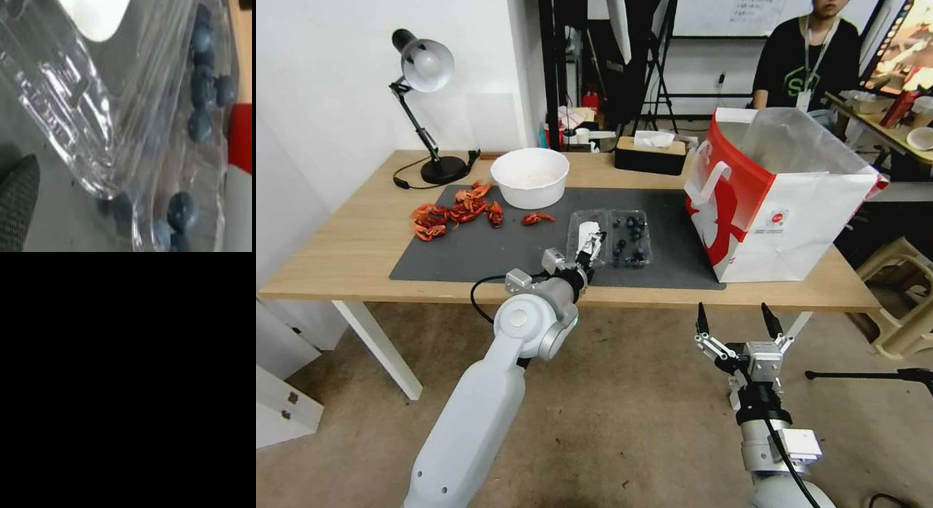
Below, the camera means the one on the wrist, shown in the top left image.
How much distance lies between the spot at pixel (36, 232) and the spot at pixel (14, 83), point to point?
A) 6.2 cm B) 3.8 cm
B
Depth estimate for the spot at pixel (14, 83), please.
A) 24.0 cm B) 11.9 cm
B
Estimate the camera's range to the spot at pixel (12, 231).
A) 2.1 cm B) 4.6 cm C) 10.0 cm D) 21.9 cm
C
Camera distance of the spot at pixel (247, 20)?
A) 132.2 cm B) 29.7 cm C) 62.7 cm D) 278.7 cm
C
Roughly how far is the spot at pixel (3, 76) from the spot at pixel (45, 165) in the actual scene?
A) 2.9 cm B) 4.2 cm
A
